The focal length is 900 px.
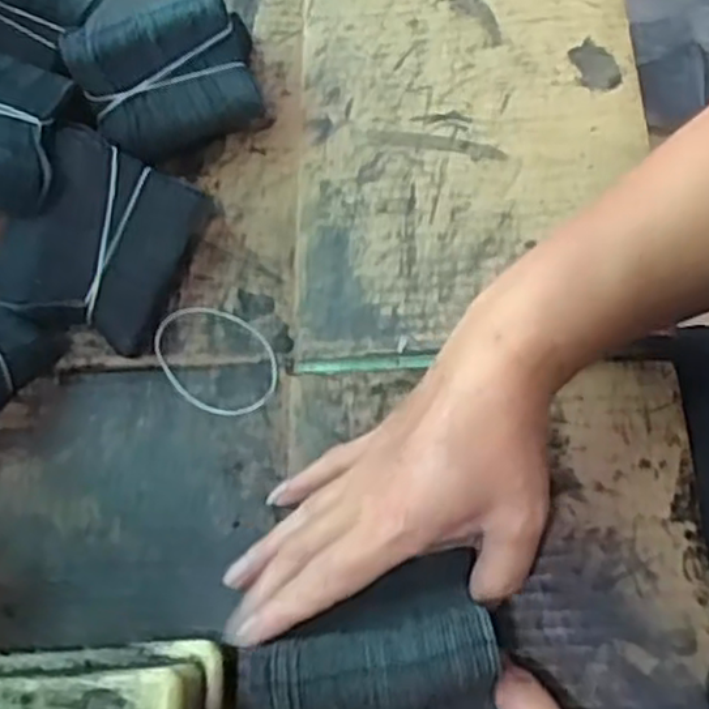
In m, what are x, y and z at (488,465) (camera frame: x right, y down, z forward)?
(0.054, 0.043, 0.358)

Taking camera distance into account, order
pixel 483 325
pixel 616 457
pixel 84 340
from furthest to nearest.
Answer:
pixel 84 340 → pixel 616 457 → pixel 483 325

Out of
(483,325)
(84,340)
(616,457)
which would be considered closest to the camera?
(483,325)

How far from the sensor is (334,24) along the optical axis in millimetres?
533

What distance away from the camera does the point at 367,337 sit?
18.33 inches

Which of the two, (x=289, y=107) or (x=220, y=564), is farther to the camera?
(x=289, y=107)

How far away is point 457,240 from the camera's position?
0.47 meters

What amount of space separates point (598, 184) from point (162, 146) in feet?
0.78

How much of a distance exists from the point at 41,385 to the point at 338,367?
14.9 cm

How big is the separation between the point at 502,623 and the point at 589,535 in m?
0.06

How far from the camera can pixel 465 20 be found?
0.52m

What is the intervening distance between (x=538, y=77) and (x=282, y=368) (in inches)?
8.68

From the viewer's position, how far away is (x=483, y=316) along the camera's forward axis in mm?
375

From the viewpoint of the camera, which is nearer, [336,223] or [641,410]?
[641,410]

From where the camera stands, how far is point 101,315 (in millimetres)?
454

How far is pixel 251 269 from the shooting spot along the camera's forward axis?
0.49m

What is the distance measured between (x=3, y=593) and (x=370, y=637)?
0.18m

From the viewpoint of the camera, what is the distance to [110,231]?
44.8 centimetres

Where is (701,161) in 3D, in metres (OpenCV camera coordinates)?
(0.141, -0.078, 0.344)

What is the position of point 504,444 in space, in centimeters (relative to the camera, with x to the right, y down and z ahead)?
(6.0, 3.5, 35.8)

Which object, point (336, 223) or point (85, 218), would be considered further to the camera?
point (336, 223)

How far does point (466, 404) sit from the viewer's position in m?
0.36

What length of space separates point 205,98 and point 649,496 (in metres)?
0.31
